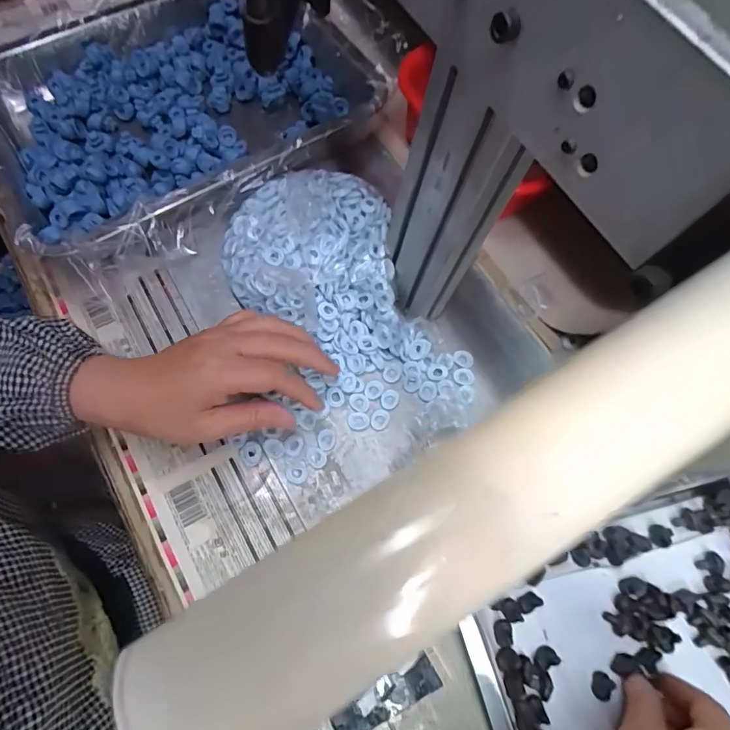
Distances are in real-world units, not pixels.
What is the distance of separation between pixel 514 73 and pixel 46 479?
622mm

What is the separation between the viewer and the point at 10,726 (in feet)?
0.558

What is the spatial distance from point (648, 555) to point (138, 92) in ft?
2.050

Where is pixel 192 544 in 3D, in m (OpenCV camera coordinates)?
(-0.134, 0.138, 0.322)

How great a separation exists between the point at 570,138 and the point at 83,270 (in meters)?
0.357

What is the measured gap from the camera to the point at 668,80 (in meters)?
0.140

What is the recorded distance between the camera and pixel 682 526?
368 millimetres

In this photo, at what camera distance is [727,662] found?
1.109 feet

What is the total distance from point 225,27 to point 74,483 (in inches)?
21.90

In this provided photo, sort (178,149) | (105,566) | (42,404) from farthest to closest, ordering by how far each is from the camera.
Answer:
(178,149), (105,566), (42,404)

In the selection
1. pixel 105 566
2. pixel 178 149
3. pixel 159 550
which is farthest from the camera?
pixel 178 149

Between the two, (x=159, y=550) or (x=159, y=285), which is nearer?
(x=159, y=550)

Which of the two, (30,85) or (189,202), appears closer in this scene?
(189,202)

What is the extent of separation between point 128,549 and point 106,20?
526 millimetres

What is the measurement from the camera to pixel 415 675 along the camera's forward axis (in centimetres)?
30.4

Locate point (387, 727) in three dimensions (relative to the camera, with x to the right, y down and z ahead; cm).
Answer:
(1.3, 24.6, 29.6)

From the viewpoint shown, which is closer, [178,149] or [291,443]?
[291,443]

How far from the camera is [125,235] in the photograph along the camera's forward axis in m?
0.334

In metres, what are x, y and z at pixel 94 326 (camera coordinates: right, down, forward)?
(-0.244, -0.034, 0.373)

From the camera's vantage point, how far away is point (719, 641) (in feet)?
1.120

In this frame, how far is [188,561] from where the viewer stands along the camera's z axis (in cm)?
31.9

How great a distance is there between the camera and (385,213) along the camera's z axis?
1.216 feet

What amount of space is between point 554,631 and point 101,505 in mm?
451
